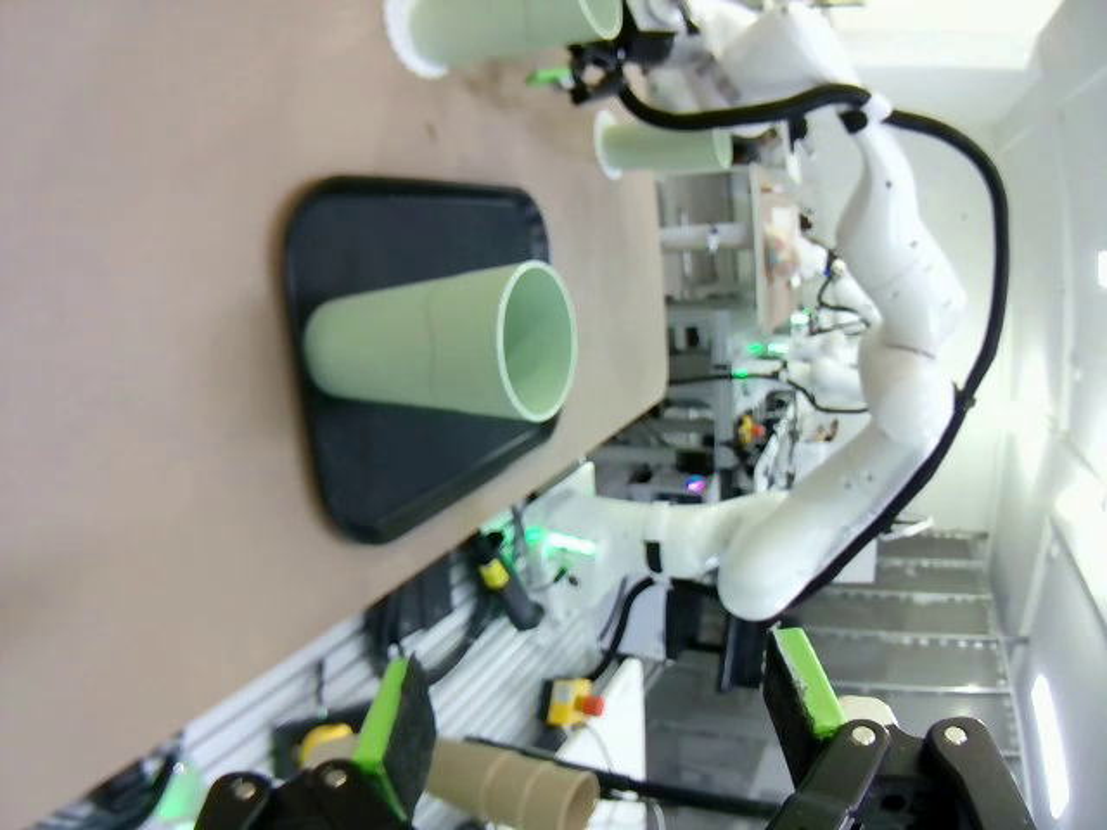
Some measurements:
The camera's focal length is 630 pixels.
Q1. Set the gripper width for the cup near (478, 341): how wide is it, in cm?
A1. Roughly 7.2 centimeters.

